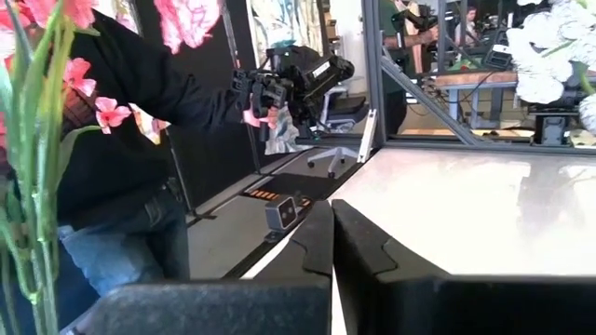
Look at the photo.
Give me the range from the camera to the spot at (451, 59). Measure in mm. Close to 2045 mm.
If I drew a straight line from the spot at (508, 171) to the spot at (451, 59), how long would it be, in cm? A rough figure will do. Roughly 176 cm.
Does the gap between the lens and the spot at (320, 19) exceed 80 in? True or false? true
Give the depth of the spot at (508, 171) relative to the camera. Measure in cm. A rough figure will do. About 59 cm from the camera.
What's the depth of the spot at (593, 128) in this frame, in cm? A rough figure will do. Its depth is about 57 cm.
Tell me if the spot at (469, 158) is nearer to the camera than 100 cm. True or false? true
